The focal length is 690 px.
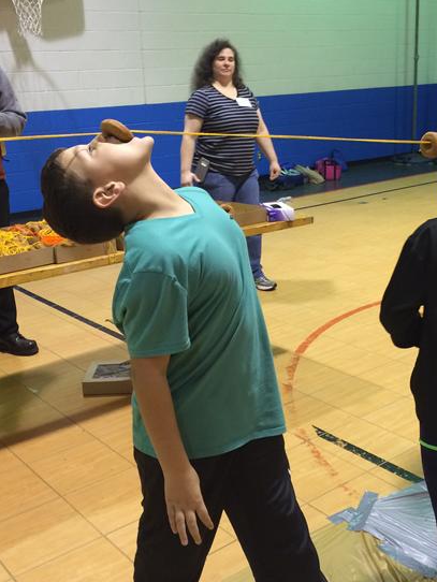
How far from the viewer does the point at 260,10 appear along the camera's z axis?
8410mm

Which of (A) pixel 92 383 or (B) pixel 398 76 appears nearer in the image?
(A) pixel 92 383

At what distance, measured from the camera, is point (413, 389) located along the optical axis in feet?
5.57

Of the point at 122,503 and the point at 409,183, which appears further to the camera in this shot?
the point at 409,183

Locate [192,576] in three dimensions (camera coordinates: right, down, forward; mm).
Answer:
(-58, 645, 1573)

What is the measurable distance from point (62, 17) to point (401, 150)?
5896mm

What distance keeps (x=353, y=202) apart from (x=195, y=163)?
3.92 metres

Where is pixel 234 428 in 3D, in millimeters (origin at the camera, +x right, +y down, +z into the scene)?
(33, 279, 1400)

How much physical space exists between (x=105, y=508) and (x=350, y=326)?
2067 millimetres

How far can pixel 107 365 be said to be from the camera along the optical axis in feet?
11.4

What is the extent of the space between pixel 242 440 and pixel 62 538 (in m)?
1.15

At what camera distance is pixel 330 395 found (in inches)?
126

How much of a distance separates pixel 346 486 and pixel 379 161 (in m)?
8.74

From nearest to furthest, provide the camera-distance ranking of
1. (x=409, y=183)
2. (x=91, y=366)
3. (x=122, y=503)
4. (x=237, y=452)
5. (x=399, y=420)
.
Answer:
(x=237, y=452) → (x=122, y=503) → (x=399, y=420) → (x=91, y=366) → (x=409, y=183)

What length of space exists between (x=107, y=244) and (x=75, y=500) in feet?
3.47

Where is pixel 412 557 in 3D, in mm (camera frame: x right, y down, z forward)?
(568, 779, 2032)

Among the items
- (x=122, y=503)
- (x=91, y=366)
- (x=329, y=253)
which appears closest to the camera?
(x=122, y=503)

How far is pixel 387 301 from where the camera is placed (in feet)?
5.32

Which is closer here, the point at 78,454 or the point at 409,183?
the point at 78,454

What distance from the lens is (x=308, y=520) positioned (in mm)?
2269

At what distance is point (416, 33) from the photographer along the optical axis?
10153mm

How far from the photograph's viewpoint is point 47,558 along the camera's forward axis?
7.16ft

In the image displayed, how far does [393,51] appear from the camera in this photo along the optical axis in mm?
10098
